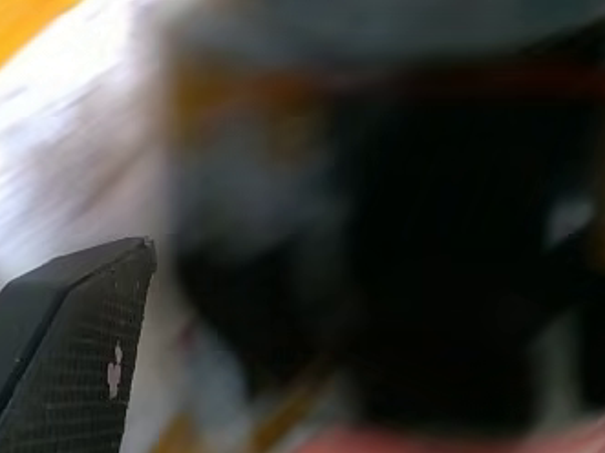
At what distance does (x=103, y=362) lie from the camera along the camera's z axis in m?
0.083

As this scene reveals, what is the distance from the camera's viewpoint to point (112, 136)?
114 mm

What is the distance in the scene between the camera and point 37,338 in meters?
0.069

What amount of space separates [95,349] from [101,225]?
35 mm

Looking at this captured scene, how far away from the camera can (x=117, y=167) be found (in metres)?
0.114

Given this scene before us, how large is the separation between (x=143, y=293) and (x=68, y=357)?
0.028m

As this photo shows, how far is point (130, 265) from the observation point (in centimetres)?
9.4

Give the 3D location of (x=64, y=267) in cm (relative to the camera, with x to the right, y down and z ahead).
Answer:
(-2.7, 0.5, 8.5)

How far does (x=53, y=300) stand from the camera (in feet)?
0.245

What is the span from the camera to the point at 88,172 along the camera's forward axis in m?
0.111

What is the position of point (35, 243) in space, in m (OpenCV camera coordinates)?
(-0.038, 0.002, 0.103)

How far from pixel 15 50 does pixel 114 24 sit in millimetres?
16

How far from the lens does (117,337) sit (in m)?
0.088

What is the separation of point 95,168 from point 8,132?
0.014 m

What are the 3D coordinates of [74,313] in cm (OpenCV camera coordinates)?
(-2.4, 0.9, 7.6)

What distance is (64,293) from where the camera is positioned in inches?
2.98
